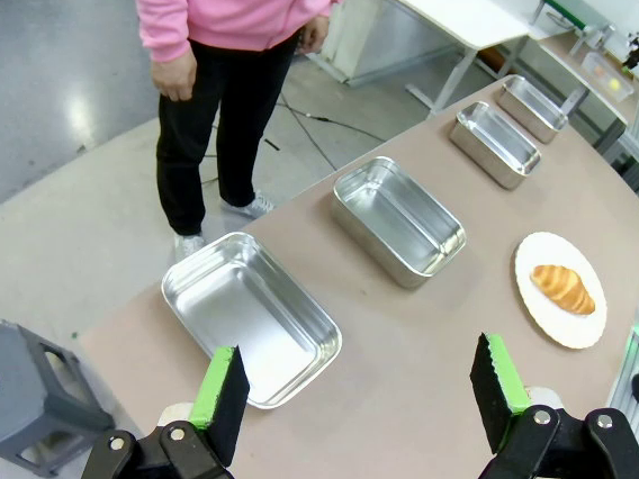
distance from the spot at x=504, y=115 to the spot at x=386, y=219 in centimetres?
Estimated: 51.7 cm.

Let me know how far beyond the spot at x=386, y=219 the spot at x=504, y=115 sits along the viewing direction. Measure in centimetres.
By about 27.8 cm.

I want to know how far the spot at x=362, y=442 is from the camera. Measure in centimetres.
Estimated at 42.2 cm.

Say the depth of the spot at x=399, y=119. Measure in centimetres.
Roughly 219.4 cm.

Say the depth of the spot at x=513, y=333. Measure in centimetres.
I'd say 55.6 cm.

